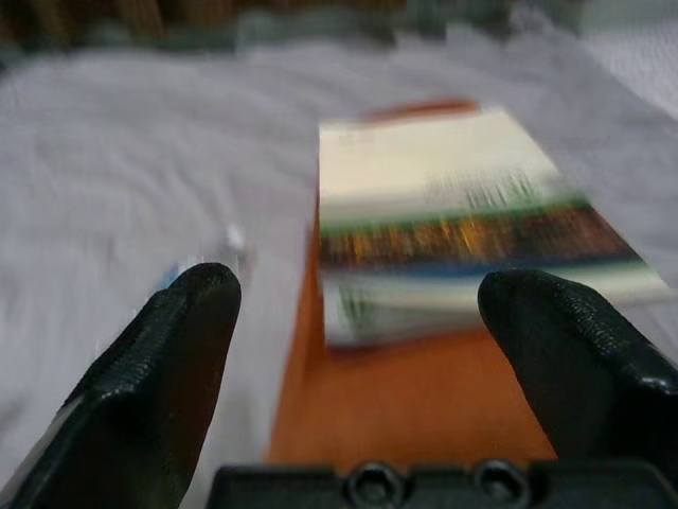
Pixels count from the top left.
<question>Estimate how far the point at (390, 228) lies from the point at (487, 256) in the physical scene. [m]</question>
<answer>Approximately 0.074 m.</answer>
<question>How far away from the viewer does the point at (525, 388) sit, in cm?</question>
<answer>I'd estimate 8.8 cm.</answer>
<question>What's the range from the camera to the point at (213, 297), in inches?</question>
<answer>Maybe 3.5 in.</answer>
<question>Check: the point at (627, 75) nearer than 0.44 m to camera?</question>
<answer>no</answer>
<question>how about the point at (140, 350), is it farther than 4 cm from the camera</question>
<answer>yes</answer>
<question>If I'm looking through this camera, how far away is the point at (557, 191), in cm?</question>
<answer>Depth: 33.6 cm.</answer>
